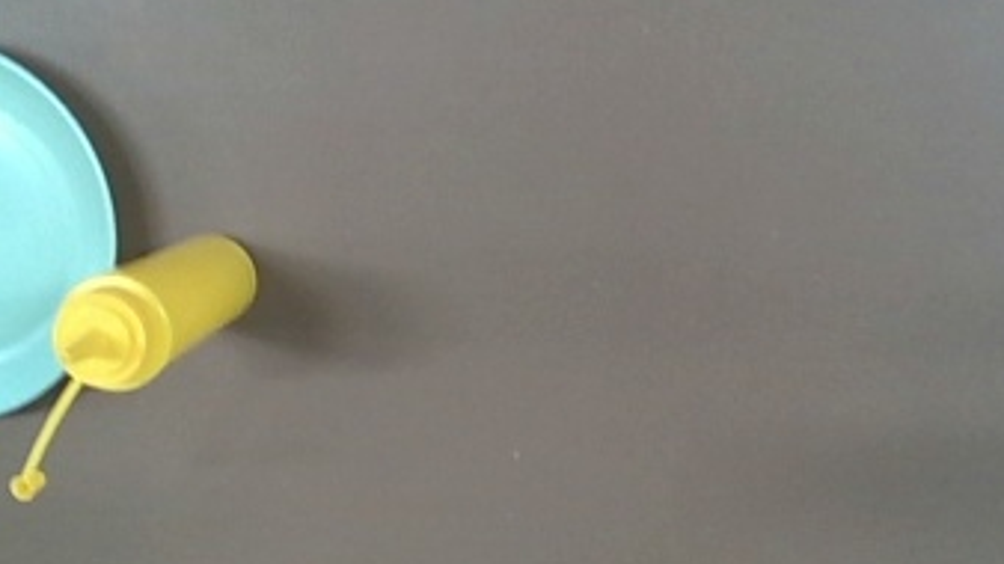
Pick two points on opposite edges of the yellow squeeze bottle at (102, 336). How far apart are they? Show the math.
True size ≈ 4.5 cm
Edge pixels: (69, 297), (144, 385)
Size in pixels = √((144 - 69)² + (385 - 297)²) = 116 px
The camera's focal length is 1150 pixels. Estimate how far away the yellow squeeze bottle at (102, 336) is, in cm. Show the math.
Distance = focal length · true size / size in pixels = 1150 · 4.5 / 116 = 44.6 cm
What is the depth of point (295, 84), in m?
0.578
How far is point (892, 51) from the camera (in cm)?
55.1
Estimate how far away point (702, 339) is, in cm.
57.9
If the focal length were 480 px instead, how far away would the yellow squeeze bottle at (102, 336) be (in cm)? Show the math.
Distance = focal length · true size / size in pixels = 480 · 4.5 / 116 = 18.6 cm
